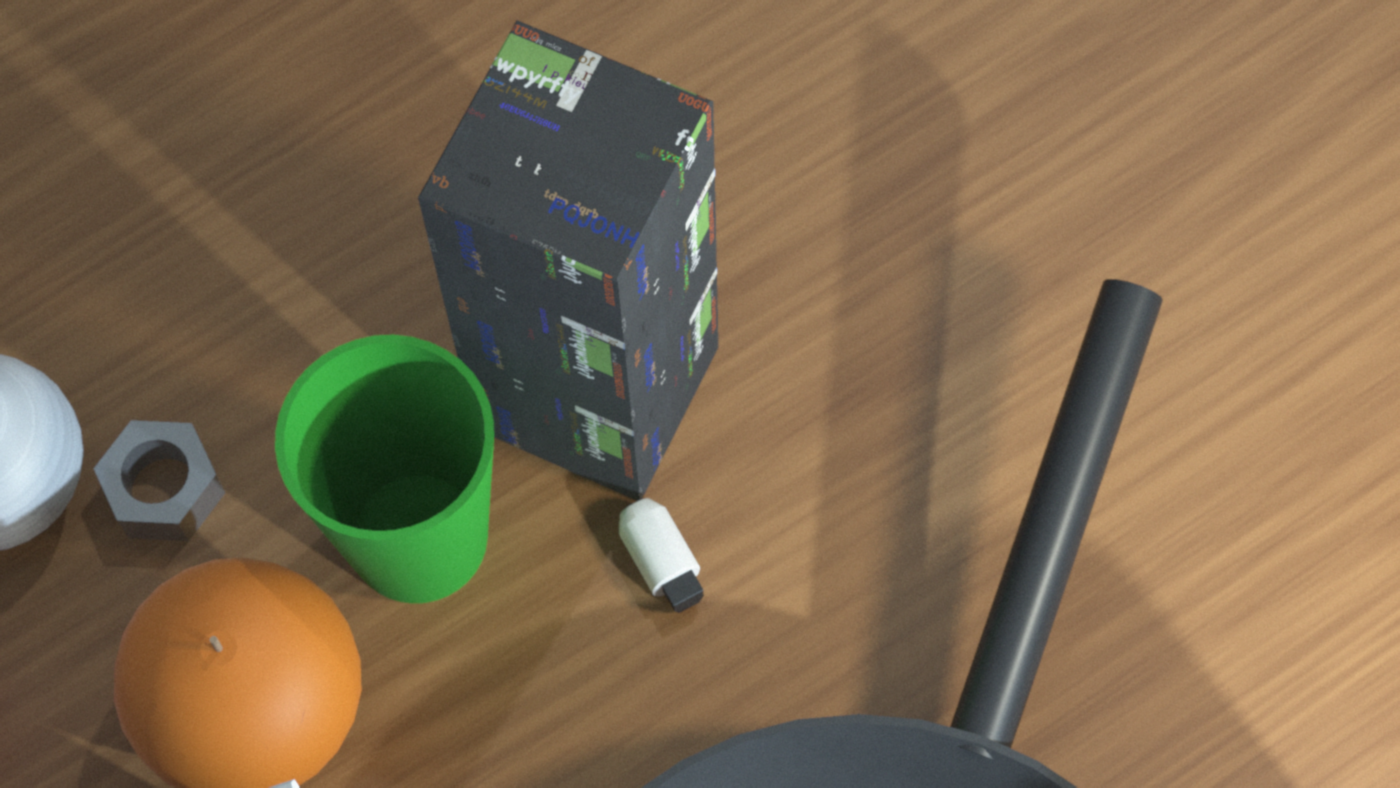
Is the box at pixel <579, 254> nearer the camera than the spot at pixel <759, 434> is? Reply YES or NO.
YES
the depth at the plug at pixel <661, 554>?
around 101.7 centimetres
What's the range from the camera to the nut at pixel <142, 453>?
around 104.0 centimetres
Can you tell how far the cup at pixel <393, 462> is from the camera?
around 103.1 centimetres
